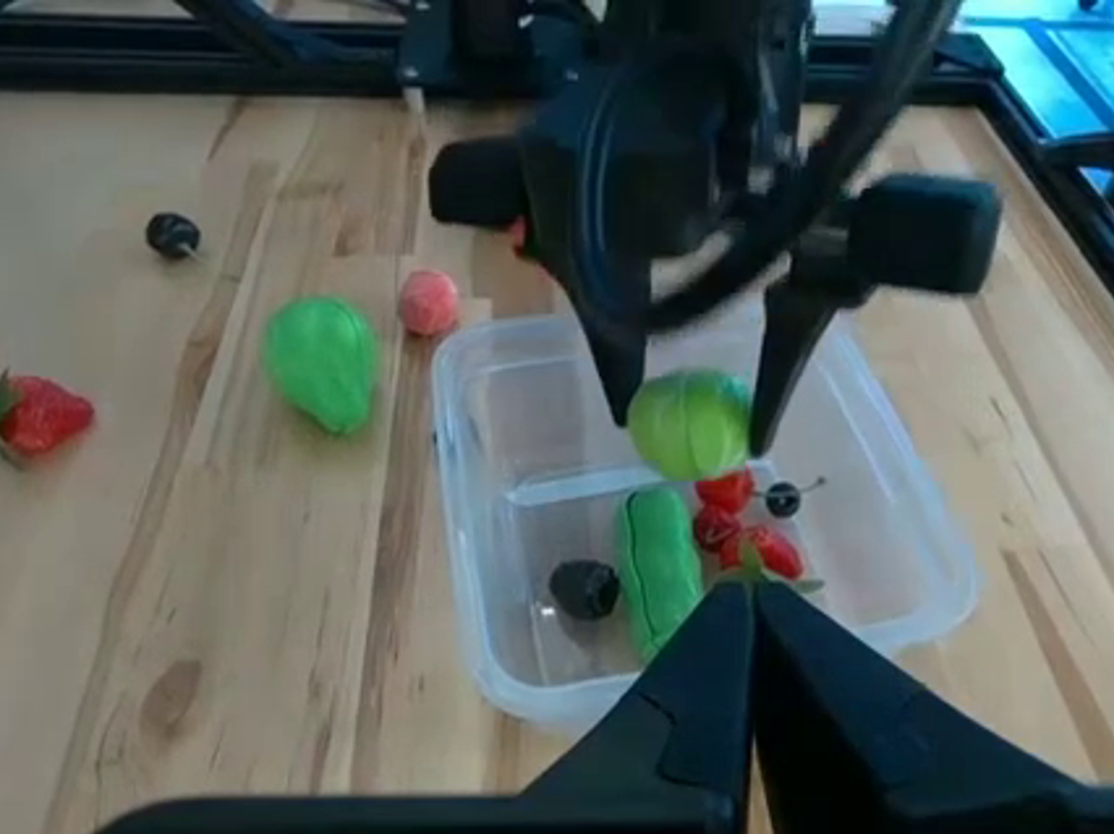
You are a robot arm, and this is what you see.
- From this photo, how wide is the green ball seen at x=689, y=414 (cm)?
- Approx. 4.6 cm.
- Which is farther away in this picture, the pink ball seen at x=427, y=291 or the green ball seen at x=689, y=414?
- The pink ball.
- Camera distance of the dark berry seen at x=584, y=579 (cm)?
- Approx. 32.7 cm.
